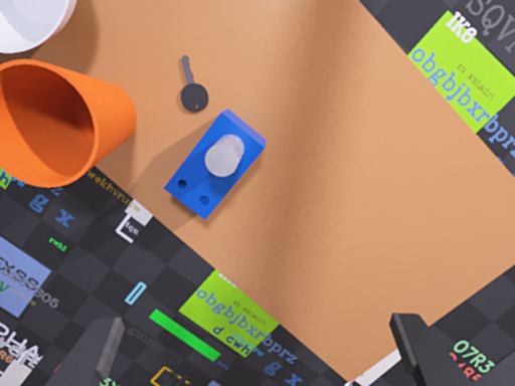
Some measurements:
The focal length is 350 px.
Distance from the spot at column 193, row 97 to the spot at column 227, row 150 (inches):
4.4
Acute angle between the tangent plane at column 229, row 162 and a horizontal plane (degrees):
0
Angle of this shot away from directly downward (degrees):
17
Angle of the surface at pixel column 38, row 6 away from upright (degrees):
90
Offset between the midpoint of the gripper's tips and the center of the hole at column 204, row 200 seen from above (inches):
2.5
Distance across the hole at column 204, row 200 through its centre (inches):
0.4
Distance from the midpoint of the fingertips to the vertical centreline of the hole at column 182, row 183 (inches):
3.1
